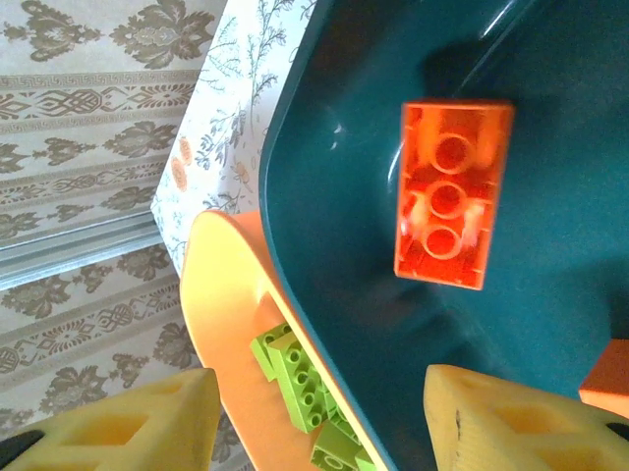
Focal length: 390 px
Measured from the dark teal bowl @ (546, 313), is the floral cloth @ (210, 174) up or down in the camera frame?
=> Up.
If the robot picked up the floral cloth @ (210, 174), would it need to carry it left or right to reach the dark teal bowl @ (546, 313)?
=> Right.
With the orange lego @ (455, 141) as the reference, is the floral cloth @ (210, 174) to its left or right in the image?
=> Left.
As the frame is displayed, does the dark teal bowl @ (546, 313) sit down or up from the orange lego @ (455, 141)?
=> Down.
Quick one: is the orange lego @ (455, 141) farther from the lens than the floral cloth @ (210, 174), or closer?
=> Closer.
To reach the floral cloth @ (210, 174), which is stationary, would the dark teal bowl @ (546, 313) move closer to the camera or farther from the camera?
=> Farther.
